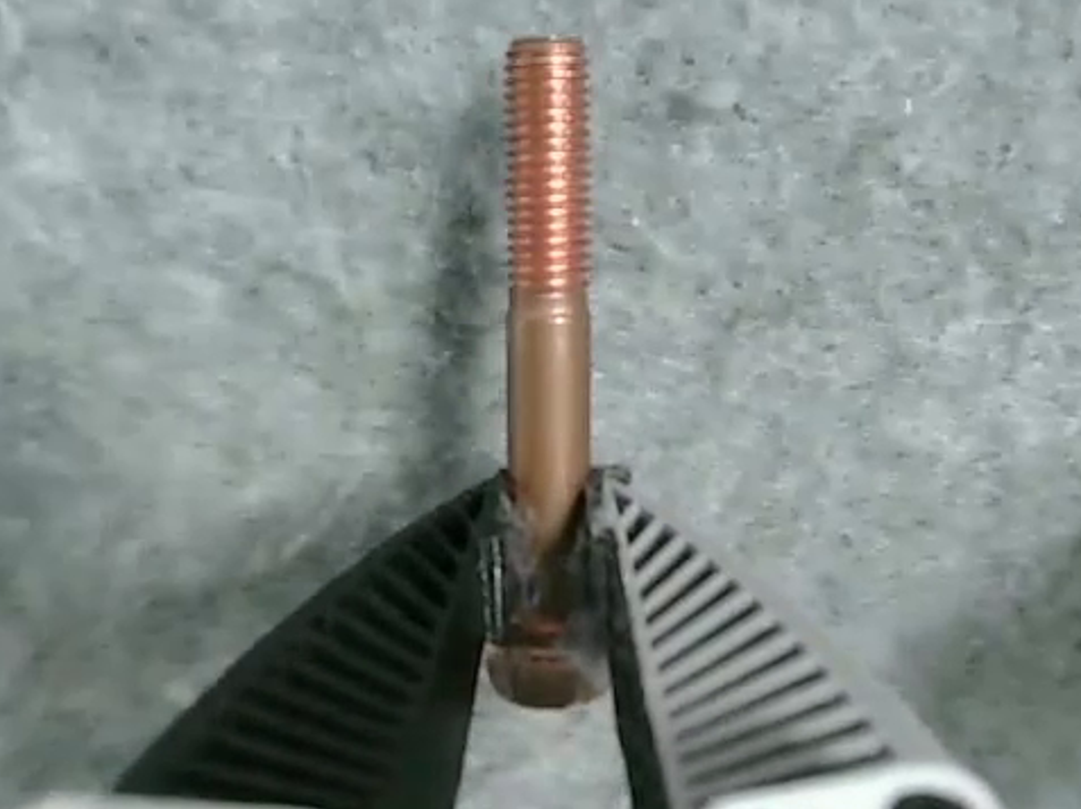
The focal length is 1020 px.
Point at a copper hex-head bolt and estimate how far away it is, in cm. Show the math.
Pixel: (547, 78)
Edges: (534, 37), (543, 705)
Span in pixels = sqrt((543 - 534)^2 + (705 - 37)^2) = 668 px
Real span ≈ 7.8 cm
Depth = focal length * real span / span in pixels = 1020 * 7.8 / 668 = 11.9 cm
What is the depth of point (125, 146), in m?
0.13
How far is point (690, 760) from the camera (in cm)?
8.1
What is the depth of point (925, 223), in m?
0.14
